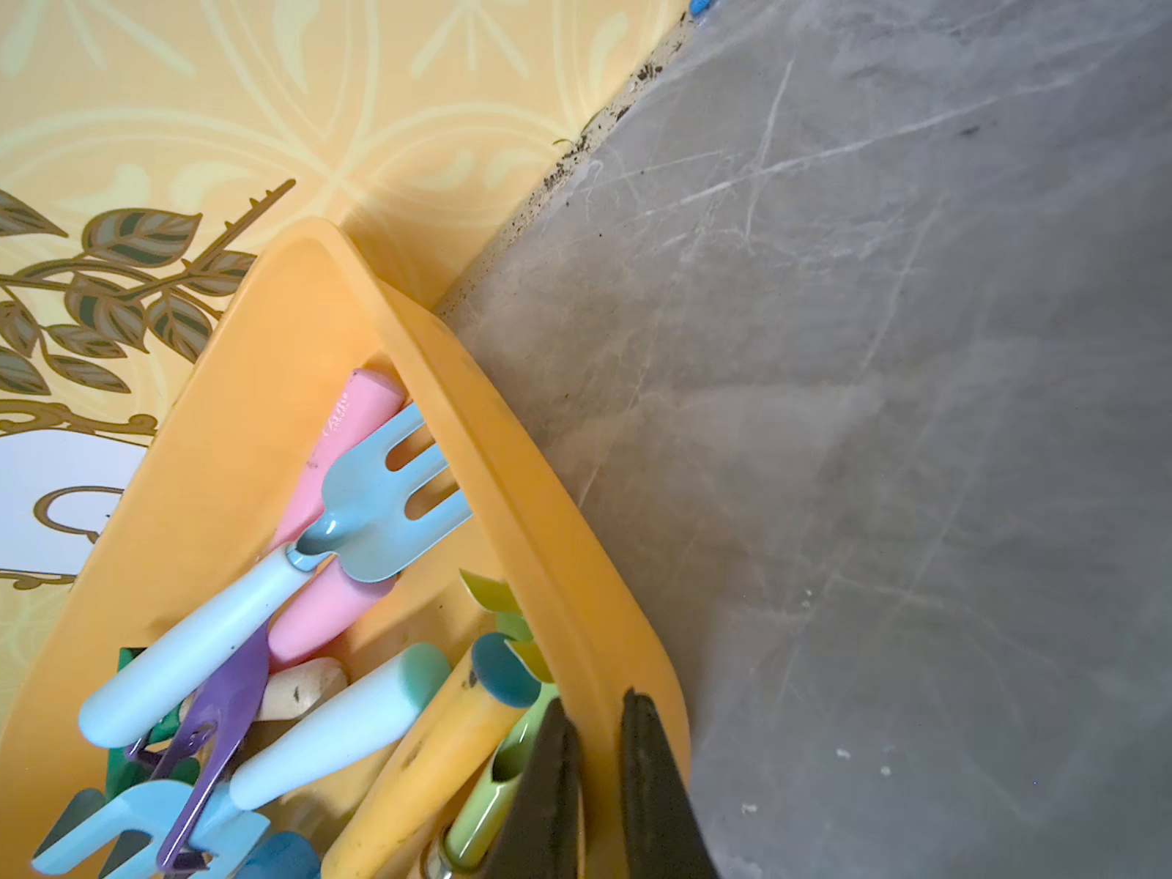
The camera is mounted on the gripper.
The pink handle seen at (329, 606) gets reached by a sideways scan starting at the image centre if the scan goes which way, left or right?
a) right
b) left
b

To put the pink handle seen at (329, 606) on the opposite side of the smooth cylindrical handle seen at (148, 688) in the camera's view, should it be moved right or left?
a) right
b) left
b

